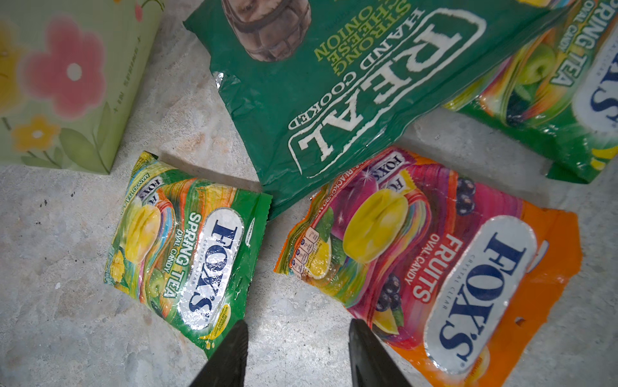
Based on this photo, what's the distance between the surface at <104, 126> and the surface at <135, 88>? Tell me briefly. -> 5.4 centimeters
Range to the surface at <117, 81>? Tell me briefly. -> Close to 23.2 centimeters.
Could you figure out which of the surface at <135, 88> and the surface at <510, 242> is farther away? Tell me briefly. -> Looks like the surface at <135, 88>.
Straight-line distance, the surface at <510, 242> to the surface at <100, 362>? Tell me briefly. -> 38.8 centimeters or so.
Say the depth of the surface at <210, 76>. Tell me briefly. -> Maybe 23.9 centimeters.
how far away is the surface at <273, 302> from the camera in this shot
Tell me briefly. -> 19.7 centimeters.
